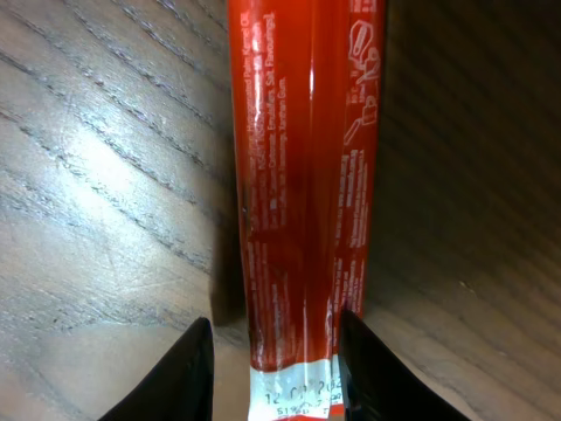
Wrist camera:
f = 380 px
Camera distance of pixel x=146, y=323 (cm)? 10.0 cm
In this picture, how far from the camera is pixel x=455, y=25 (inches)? 2.9 in
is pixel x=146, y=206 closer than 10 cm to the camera yes
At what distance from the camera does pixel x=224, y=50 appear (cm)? 7.4 cm
